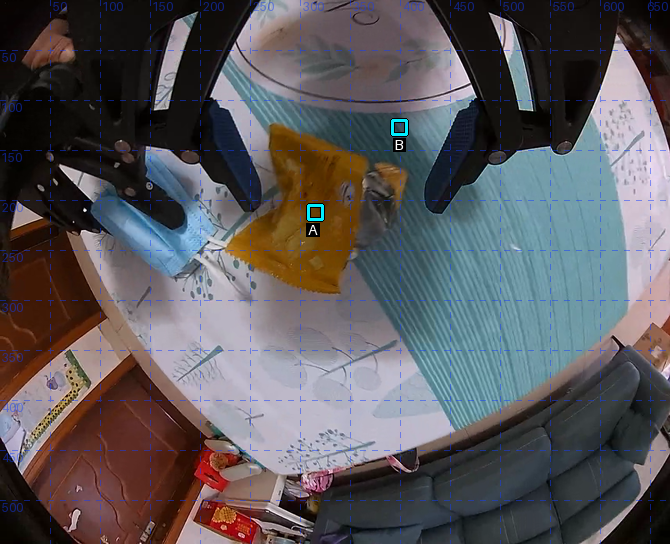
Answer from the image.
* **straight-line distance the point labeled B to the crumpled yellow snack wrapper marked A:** 7 centimetres
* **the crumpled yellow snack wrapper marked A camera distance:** 12 centimetres
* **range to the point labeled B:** 12 centimetres
